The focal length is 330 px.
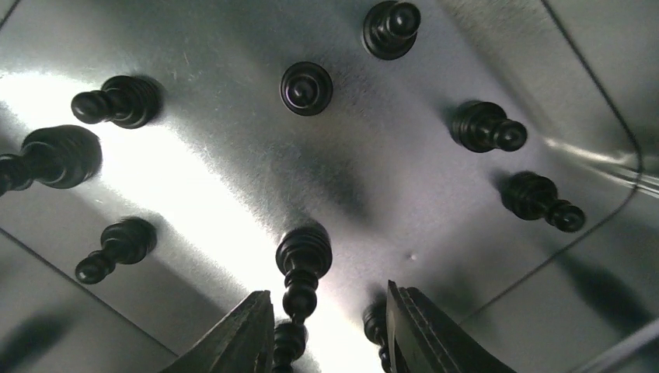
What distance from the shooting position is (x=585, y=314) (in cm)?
13.2

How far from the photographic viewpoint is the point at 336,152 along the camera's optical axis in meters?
0.112

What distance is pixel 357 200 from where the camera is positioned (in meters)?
0.117

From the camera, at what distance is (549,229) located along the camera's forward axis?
0.122 meters

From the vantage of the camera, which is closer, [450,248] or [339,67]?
[339,67]

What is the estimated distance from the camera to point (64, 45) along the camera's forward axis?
3.93 inches

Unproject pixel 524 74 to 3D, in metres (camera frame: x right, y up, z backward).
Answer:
(0.061, 0.037, -0.105)

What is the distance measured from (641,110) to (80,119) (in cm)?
16.8

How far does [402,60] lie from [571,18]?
0.052 meters

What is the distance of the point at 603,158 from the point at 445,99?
6.0 cm

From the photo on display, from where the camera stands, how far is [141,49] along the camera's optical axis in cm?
10.0

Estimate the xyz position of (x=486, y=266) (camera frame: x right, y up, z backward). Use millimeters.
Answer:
(59, -29, -126)

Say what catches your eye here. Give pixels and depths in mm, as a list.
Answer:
- metal tray (233, 155): 111 mm

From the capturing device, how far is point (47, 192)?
114 millimetres

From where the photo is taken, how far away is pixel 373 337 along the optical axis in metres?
0.126

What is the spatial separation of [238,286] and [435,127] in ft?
0.301

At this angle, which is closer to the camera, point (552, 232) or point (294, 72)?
point (294, 72)
